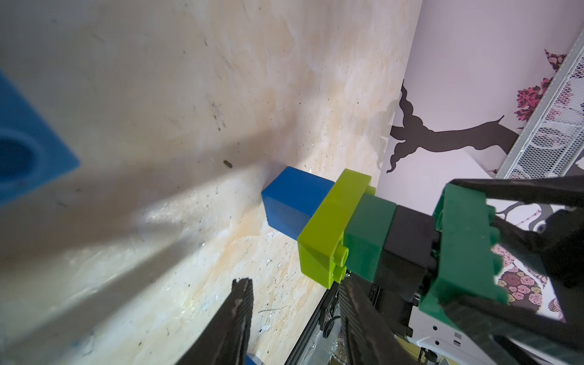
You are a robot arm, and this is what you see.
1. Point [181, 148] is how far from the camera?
~3.2 inches.
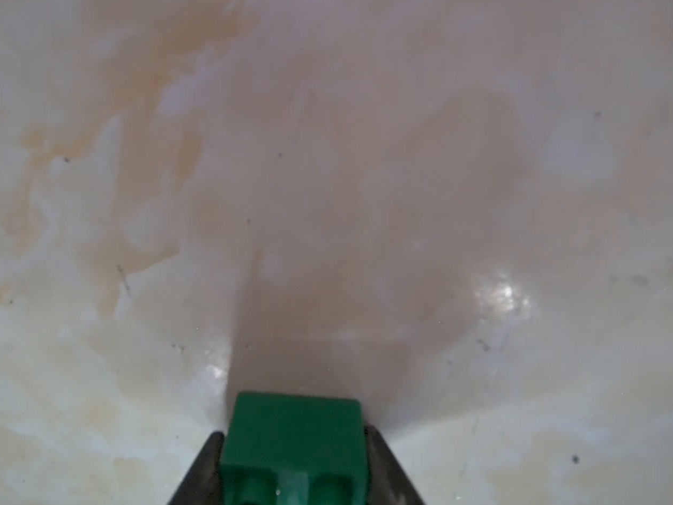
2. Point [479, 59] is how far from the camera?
~2.6 inches.
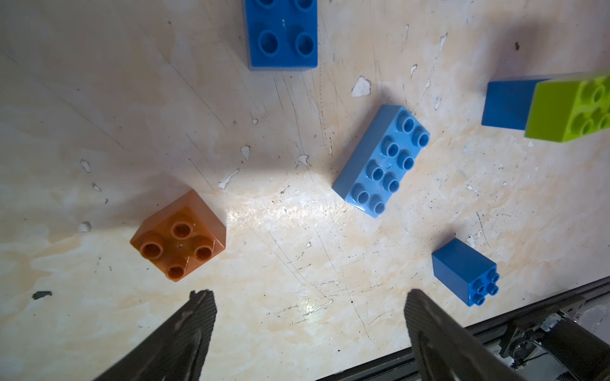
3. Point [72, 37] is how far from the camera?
~3.4 inches.
